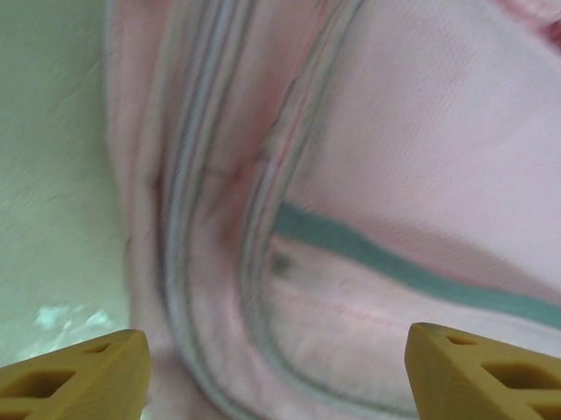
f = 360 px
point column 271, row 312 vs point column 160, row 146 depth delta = 26 millimetres
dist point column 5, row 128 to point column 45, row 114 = 15 millimetres
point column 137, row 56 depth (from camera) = 135 millimetres
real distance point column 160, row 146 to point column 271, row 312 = 86 millimetres
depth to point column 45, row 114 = 137 millimetres
